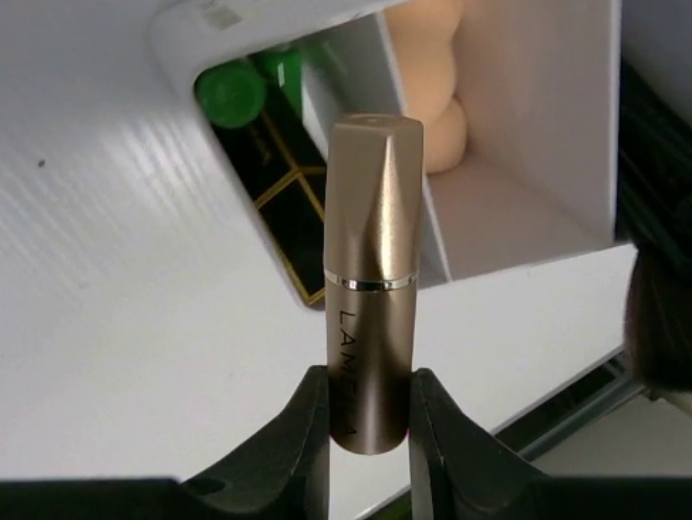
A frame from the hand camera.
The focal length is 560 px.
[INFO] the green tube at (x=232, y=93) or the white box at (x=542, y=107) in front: the green tube
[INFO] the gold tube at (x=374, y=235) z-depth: 11.9 cm
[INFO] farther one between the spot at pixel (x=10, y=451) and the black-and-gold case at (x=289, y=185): the spot at pixel (x=10, y=451)
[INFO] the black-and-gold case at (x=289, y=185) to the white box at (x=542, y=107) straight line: 8.4 cm
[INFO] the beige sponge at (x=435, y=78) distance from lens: 17.4 cm
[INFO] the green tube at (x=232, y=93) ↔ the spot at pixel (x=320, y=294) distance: 6.8 cm
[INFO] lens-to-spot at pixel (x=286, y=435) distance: 9.6 cm
